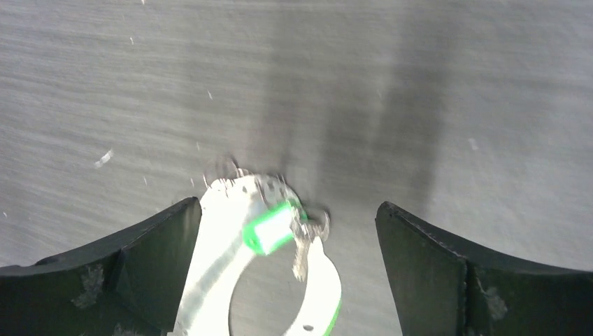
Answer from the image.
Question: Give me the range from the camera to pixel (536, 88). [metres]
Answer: 0.139 m.

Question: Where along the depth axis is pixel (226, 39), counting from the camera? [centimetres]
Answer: 18.1 cm.

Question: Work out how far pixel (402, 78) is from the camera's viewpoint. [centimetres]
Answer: 15.6 cm.

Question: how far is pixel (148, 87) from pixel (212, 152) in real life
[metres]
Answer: 0.064 m.

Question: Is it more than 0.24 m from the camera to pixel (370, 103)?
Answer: No.

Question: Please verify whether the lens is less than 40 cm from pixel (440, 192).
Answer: Yes.

